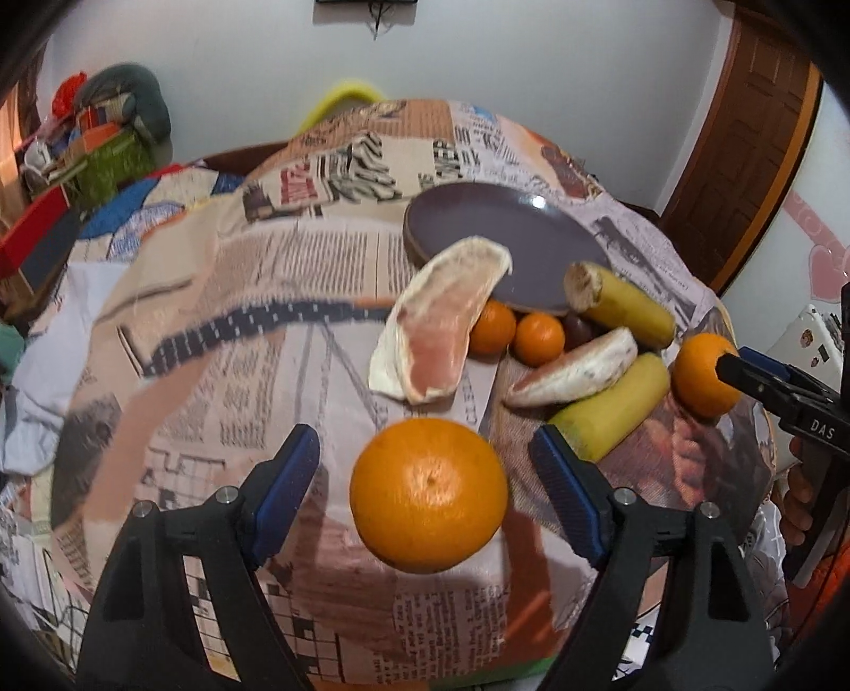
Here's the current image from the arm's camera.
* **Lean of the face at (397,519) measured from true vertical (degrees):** 53 deg
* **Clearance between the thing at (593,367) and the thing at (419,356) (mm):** 27 mm
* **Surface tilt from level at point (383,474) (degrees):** 32 deg
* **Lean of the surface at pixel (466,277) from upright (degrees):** 72 deg
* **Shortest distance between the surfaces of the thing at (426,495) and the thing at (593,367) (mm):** 50 mm
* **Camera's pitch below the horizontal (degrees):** 50 deg
